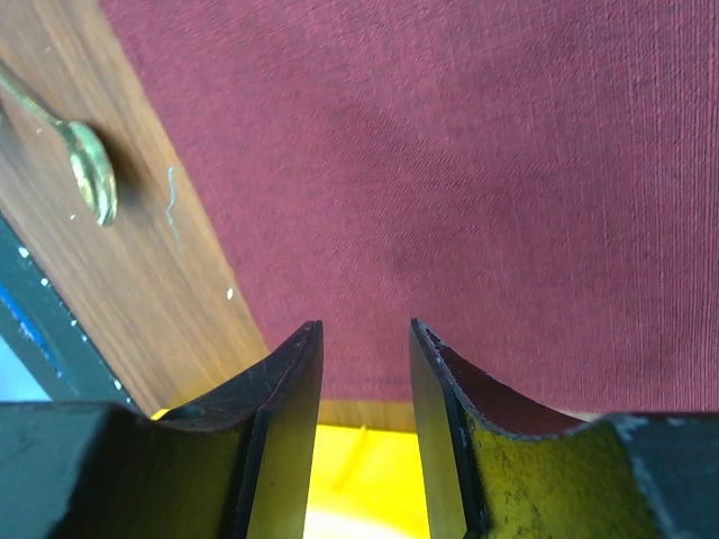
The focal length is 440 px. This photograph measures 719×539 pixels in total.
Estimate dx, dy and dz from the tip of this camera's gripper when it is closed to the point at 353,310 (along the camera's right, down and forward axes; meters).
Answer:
(-0.005, -0.003, 0.051)

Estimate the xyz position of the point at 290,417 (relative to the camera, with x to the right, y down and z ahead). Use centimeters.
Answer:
(-1.6, 2.8, 8.8)

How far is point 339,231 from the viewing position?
0.182 meters

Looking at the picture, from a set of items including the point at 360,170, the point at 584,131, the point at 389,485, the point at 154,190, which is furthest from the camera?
the point at 154,190

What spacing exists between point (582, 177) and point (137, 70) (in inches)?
7.10

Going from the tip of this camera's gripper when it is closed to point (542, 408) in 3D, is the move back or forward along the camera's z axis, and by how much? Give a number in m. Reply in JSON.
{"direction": "back", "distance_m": 0.074}

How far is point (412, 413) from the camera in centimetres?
21.9

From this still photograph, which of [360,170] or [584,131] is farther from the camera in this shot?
[360,170]

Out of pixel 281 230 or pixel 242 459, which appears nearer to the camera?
pixel 242 459

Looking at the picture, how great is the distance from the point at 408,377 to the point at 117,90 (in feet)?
0.609

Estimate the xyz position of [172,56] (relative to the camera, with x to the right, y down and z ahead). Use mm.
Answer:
(-78, -87, 174)

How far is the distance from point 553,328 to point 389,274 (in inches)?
2.61

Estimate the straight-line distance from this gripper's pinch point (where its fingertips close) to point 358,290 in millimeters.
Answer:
45

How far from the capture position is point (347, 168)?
16.6 centimetres

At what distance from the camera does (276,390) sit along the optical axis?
87 mm

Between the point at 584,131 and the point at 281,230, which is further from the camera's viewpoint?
the point at 281,230

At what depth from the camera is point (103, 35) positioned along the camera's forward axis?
18.4 centimetres

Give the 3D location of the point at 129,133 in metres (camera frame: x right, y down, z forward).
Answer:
(-0.112, -0.067, 0.205)

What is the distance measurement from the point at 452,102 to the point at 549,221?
50 millimetres

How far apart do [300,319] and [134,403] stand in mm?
213

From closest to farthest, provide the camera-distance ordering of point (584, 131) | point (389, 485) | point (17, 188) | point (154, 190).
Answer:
1. point (584, 131)
2. point (389, 485)
3. point (154, 190)
4. point (17, 188)

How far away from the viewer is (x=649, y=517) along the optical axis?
2.9 cm

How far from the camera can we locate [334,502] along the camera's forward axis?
0.183m

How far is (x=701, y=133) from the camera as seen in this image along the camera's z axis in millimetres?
118

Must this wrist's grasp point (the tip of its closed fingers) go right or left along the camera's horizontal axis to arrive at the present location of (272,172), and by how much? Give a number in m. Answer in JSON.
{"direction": "left", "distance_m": 0.038}

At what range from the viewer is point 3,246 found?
0.301m

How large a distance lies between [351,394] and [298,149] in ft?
0.415
